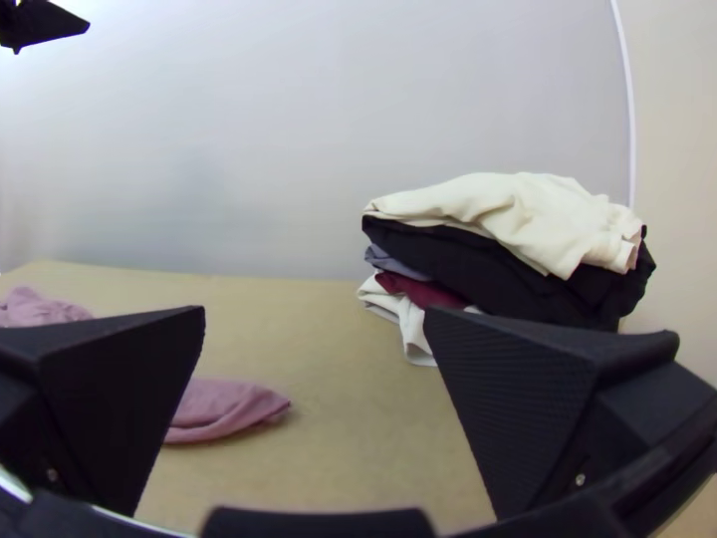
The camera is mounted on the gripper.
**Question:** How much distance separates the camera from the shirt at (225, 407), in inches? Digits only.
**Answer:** 10.0

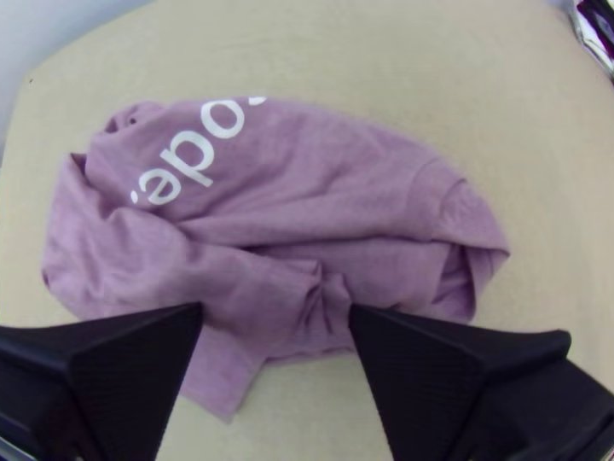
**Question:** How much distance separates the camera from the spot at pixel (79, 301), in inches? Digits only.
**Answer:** 4.6

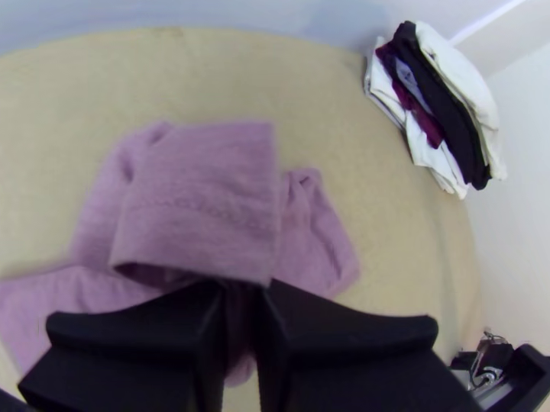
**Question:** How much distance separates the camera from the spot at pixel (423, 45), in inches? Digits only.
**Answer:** 11.4

